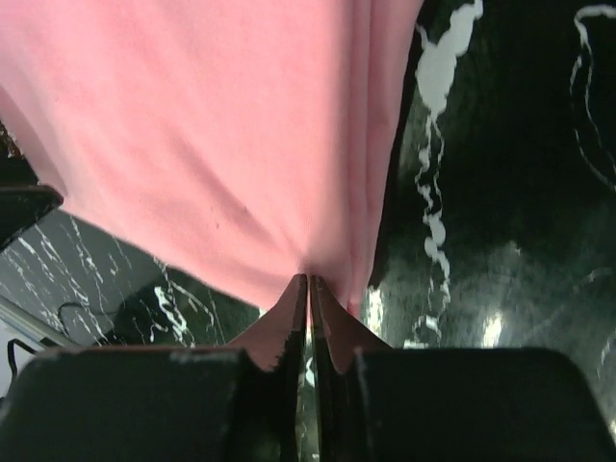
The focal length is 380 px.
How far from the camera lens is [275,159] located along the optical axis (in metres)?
0.119

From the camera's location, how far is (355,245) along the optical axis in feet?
0.420

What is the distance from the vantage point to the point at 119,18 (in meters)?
0.121

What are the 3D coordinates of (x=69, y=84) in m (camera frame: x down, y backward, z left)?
(-0.059, -0.147, 0.095)

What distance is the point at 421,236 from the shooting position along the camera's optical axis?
13.5 cm

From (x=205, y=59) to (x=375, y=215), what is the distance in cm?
7.4

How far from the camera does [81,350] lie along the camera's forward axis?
35 millimetres

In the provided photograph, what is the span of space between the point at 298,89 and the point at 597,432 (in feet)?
0.311

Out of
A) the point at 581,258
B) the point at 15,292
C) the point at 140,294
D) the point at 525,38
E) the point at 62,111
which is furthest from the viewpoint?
the point at 15,292

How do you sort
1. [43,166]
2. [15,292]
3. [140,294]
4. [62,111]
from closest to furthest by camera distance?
[62,111], [43,166], [140,294], [15,292]

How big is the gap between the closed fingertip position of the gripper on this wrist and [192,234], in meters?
0.053

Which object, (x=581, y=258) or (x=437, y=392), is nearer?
(x=437, y=392)

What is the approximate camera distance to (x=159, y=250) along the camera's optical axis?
0.595 feet

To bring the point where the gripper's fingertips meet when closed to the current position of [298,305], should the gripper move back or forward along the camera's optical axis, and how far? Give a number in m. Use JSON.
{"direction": "back", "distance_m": 0.040}

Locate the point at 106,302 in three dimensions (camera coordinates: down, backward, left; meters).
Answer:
(0.063, -0.350, 0.192)

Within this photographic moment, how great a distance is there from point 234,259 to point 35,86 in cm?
11.5

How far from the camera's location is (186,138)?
13.4cm

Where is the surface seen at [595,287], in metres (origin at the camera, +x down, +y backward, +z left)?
(0.016, -0.112, -0.086)

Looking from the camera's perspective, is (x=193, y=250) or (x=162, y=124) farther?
(x=193, y=250)

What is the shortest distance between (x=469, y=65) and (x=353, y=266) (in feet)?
0.232

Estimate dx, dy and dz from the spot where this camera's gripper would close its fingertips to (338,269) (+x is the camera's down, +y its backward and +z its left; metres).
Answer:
(-0.008, 0.018, -0.011)

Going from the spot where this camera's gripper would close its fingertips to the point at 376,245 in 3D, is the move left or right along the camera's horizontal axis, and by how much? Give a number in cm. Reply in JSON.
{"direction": "right", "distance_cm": 2.7}

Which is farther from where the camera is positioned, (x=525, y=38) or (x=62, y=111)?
(x=62, y=111)

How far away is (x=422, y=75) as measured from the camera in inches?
4.17

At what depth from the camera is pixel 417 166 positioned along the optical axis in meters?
0.121

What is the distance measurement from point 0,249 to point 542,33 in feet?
0.843
